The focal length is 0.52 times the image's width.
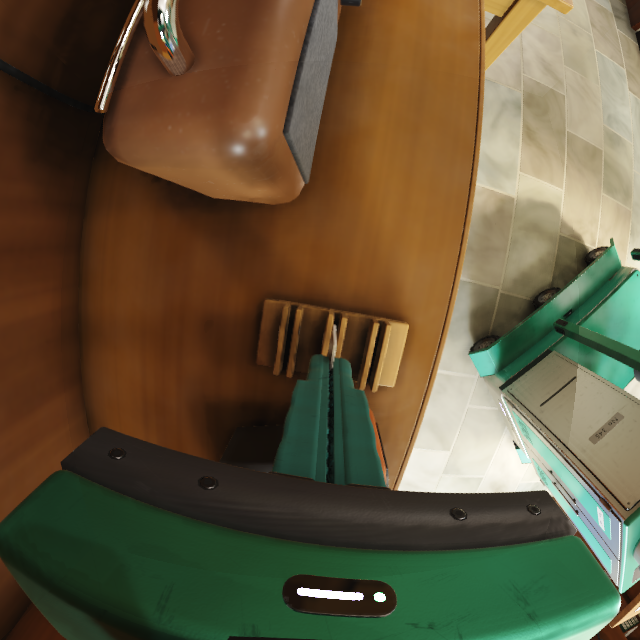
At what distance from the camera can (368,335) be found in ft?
0.83

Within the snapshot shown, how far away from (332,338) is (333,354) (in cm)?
2.1

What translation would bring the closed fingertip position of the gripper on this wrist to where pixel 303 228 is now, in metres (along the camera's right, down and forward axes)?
(-0.018, -0.107, 0.049)

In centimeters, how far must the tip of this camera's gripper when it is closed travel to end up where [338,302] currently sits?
7.8

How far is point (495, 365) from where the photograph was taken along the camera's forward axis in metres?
0.87

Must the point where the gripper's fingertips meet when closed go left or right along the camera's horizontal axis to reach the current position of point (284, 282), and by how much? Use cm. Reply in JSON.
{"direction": "left", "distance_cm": 3.4}

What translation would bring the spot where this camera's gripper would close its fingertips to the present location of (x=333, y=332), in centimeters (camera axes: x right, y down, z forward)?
(0.4, -2.6, 0.5)

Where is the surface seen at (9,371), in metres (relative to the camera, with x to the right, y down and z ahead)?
(-0.257, 0.043, 0.185)

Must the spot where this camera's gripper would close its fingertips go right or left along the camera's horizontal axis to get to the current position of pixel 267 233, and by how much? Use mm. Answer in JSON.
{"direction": "left", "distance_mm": 47}

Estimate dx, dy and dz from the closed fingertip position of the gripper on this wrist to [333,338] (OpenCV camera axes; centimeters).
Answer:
(0.3, -2.3, -0.8)

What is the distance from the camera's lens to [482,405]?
3.449 ft

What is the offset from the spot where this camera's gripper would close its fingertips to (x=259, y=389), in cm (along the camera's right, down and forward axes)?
(-5.9, 2.8, 8.0)

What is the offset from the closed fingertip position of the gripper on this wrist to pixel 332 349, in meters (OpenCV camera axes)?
(0.002, -0.017, -0.021)

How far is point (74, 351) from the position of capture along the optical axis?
0.905ft

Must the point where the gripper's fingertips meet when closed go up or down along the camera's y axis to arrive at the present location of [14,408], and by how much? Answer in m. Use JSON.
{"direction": "down", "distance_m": 0.042}

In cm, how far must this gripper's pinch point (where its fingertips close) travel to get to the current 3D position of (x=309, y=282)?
8.8

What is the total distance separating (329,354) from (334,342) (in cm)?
2.1

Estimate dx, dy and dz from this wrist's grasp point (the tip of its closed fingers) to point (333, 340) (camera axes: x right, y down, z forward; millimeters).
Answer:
(3, -22, -13)

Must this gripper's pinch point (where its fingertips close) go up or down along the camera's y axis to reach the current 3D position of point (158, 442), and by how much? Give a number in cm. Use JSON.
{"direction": "down", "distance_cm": 9.6}
